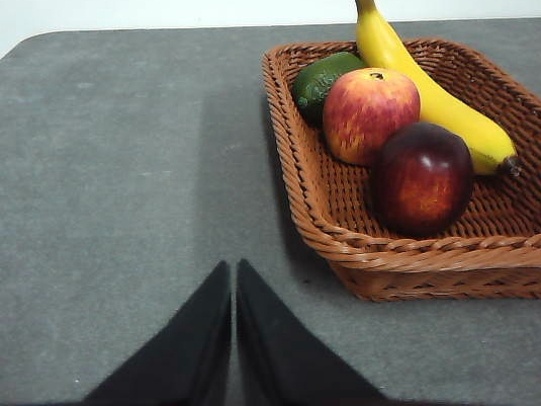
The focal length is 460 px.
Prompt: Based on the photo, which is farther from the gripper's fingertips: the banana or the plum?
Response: The banana

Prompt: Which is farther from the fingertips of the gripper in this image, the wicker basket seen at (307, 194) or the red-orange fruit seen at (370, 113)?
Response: The red-orange fruit

